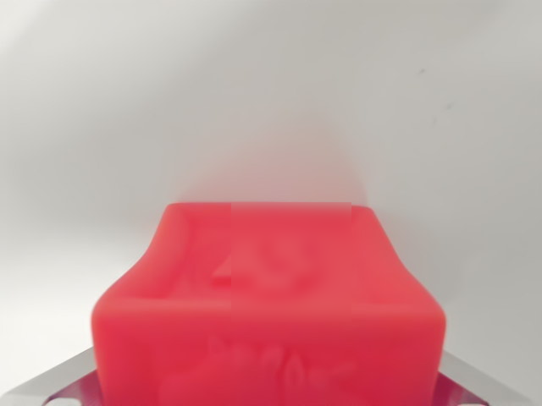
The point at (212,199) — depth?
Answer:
11.1 cm.
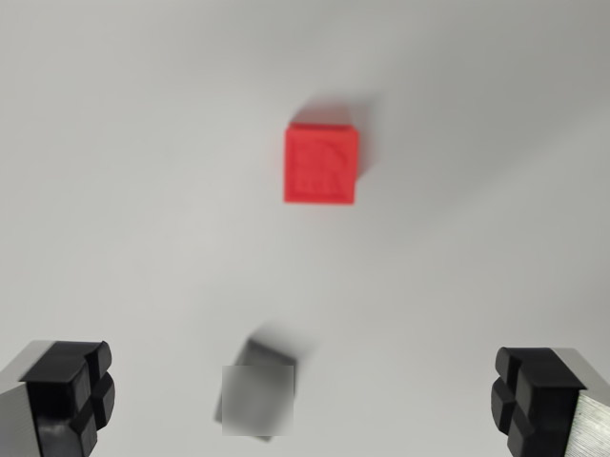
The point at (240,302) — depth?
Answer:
44.2 cm.
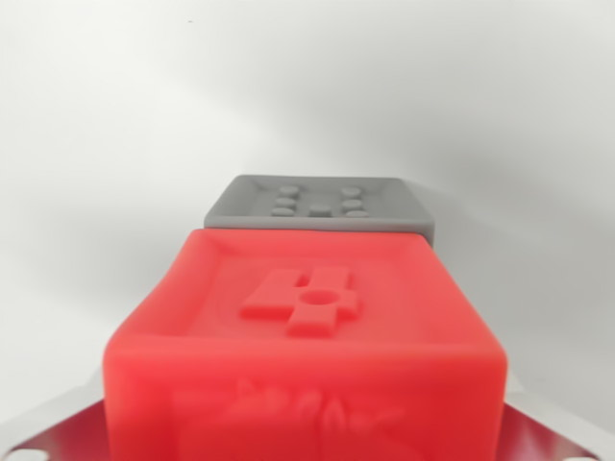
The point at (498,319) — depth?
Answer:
17.5 cm.
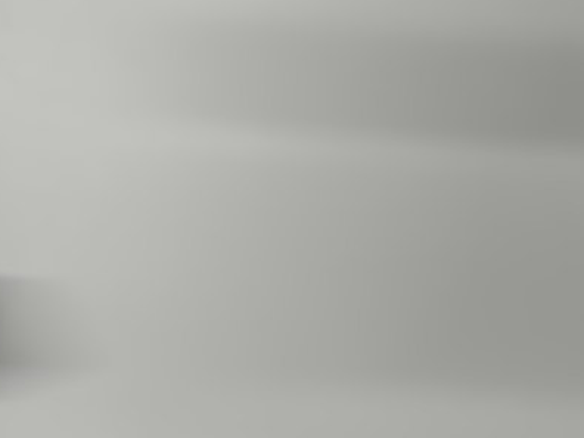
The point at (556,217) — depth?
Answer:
40.3 cm.
